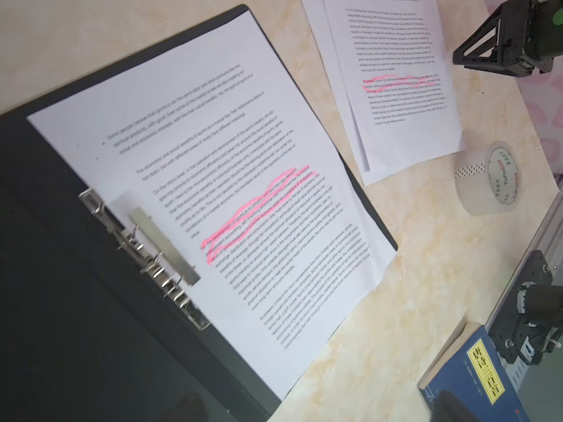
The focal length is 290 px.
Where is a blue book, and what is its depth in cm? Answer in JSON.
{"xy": [467, 372], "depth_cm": 40.4}
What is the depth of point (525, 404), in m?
0.484
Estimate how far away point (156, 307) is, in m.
0.242
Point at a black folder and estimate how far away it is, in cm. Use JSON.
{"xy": [63, 352], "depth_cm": 21.2}
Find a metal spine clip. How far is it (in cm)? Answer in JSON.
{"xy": [147, 259], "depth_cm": 24.0}
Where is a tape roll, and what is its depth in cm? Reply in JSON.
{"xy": [487, 175], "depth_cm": 40.6}
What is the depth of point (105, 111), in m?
0.234
